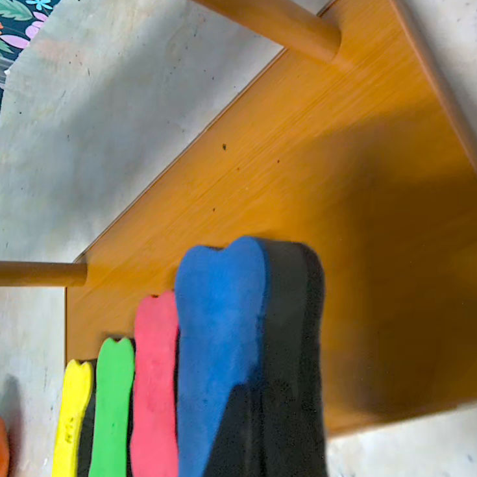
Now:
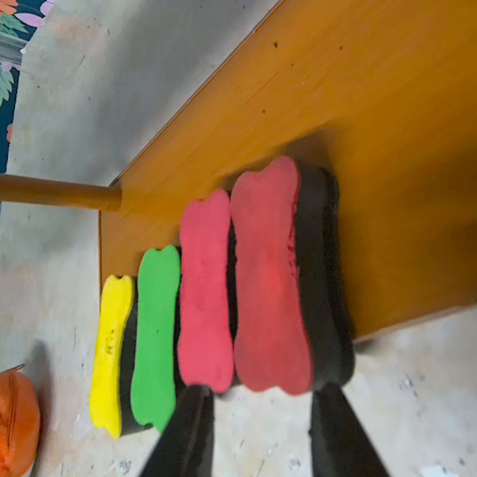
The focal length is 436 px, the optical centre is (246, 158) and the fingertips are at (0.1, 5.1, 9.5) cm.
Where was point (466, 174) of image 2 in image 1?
[380, 299]
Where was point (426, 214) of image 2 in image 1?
[345, 333]
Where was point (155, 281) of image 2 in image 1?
[112, 373]
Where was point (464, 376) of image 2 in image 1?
out of view
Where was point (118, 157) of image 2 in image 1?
[89, 217]
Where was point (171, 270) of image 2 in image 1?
[126, 365]
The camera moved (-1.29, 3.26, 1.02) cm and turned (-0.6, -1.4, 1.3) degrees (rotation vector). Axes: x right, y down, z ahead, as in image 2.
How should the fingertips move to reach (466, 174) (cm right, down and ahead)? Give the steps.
In image 1: (380, 299)
Lens distortion: small, but non-square pixels can throw off triangulation
Estimated depth ≈ 12.6 cm
Right of the camera = (x − centre x) × depth ÷ focal length = (466 − 246) × 12.6 ÷ 436 = 6.4 cm
Down from the camera = (y − centre y) × depth ÷ focal length = (174 − 158) × 12.6 ÷ 436 = 0.5 cm
From the fingertips = (right, down, depth) − fingertips = (6.4, 0.5, 12.6) − (0.1, 5.1, 9.5) = (6.3, -4.6, 3.1) cm
Would the fingertips close on that exact spot? no
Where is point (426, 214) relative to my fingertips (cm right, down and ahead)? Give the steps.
In image 1: (345, 333)
Lens distortion: small, but non-square pixels can throw off triangulation
Estimated depth ≈ 13.2 cm
Right of the camera = (x − centre x) × depth ÷ focal length = (426 − 246) × 13.2 ÷ 436 = 5.4 cm
Down from the camera = (y − centre y) × depth ÷ focal length = (214 − 158) × 13.2 ÷ 436 = 1.7 cm
From the fingertips = (right, down, depth) − fingertips = (5.4, 1.7, 13.2) − (0.1, 5.1, 9.5) = (5.3, -3.4, 3.7) cm
Would the fingertips close on that exact spot? no
